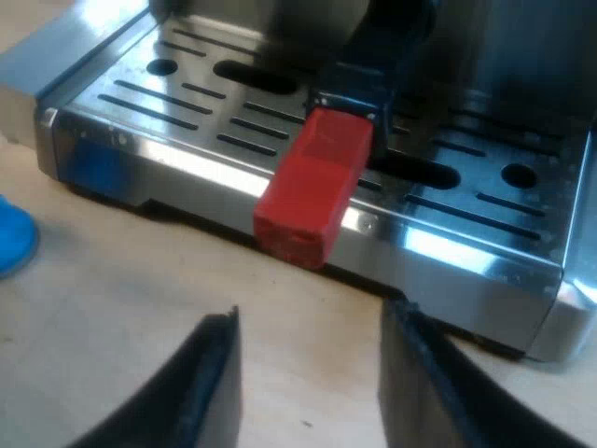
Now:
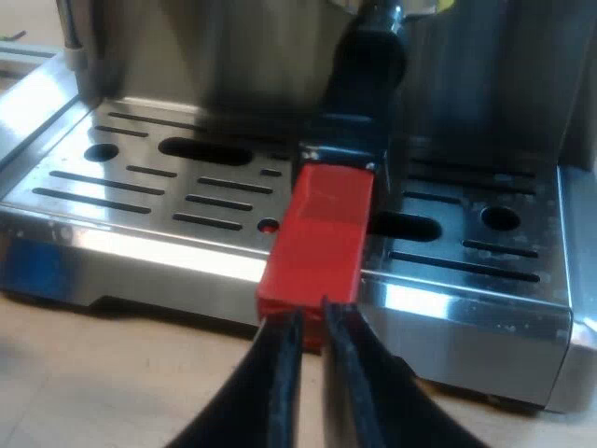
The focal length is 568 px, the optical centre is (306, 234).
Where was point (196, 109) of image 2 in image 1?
[255, 34]
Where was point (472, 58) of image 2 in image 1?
[521, 14]
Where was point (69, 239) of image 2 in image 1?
[125, 145]
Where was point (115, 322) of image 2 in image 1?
[158, 223]
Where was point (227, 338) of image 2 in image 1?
[253, 252]
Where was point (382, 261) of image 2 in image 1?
[396, 202]
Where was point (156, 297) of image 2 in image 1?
[193, 206]
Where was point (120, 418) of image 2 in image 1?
[153, 305]
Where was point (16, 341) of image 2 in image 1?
[73, 227]
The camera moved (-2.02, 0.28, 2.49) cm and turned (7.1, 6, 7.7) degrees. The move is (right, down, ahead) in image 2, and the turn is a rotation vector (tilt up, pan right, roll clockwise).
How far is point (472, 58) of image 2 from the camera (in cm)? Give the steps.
In image 1: (521, 14)
Lens distortion: small
Without the rotation = (521, 14) rotated by (-7.1, -6, -7.7) degrees = (424, 76)
Disparity in x = 424 − 472 = -48 px
Pixels from centre = 424 − 306 = 118 px
Depth = (focal length × move right − pixels from centre × move ahead) / disparity = (568 × (-2.02) − 118 × 2.49) / (-48) = (-1147.36 − 293.82) / (-48) = -1441.18 / (-48) = 30.0 cm
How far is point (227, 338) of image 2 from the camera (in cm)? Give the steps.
In image 1: (253, 252)
Lens distortion: small
Without the rotation = (253, 252) rotated by (-7.1, -6, -7.7) degrees = (199, 335)
Disparity in x = 199 − 227 = -28 px
Pixels from centre = 199 − 306 = -107 px
Depth = (focal length × move right − pixels from centre × move ahead) / disparity = (568 × (-2.02) − (-107) × 2.49) / (-28) = (-1147.36 − (-266.43)) / (-28) = -880.93 / (-28) = 31.5 cm
